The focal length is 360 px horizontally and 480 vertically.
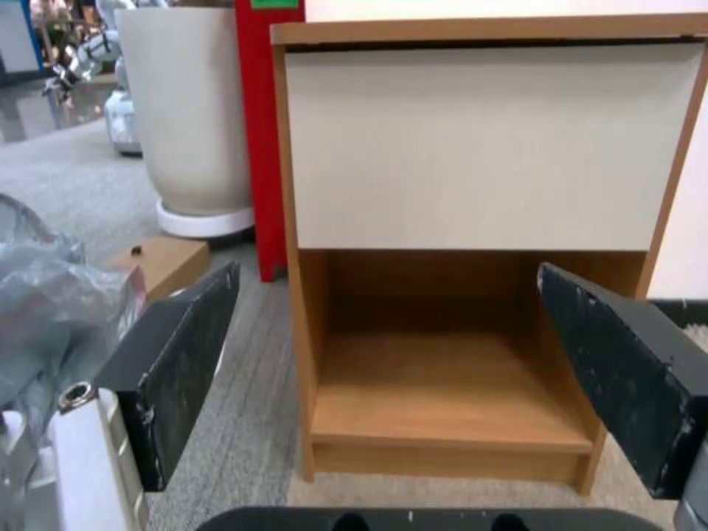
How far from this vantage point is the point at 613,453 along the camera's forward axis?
548 millimetres

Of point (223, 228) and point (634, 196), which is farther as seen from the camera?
point (223, 228)

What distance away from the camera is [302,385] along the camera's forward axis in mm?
454

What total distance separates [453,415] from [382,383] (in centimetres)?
11.0

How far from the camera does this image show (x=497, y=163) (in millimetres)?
339

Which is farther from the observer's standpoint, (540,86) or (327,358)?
(327,358)

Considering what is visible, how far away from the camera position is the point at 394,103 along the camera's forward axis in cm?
32.7

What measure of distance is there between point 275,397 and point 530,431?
405mm

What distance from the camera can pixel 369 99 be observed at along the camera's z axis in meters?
0.327

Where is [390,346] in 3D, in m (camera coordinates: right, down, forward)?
(0.061, 0.101, 0.613)

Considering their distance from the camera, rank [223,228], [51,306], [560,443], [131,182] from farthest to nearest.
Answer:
[131,182], [223,228], [51,306], [560,443]

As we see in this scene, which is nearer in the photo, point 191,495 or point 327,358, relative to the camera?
point 191,495

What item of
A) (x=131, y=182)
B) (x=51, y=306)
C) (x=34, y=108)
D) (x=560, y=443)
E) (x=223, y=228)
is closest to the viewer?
(x=560, y=443)

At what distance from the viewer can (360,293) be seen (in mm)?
740

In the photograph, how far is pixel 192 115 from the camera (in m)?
0.894

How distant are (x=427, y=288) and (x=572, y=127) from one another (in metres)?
0.427

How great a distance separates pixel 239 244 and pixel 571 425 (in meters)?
0.919

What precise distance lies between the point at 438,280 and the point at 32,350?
0.707 m

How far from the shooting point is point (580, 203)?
347 millimetres

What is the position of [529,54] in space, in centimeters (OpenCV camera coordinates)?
(14.8, -13.5, 30.4)

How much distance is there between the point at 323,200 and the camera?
366 mm

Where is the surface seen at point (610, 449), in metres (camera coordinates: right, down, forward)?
(0.399, 0.214, 0.559)

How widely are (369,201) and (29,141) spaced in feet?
9.774
